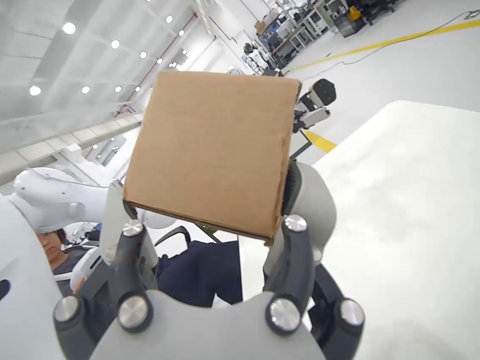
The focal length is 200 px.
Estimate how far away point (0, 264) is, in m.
0.244
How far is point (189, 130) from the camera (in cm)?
10.2
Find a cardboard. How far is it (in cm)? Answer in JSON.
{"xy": [211, 154], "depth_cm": 9.8}
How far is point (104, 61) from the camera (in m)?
5.258
